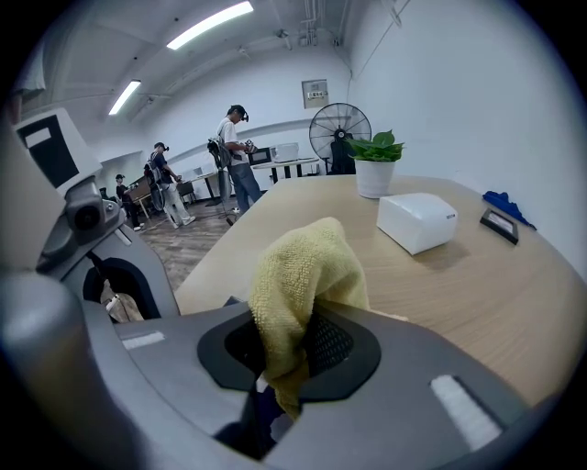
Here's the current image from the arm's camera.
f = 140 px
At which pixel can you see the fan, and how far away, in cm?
(339,129), 156 cm

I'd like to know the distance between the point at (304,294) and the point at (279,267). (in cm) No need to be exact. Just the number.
2

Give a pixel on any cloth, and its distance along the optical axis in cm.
(304,269), 7 cm

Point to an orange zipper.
Orange zipper not visible

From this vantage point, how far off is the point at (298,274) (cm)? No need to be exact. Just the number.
7

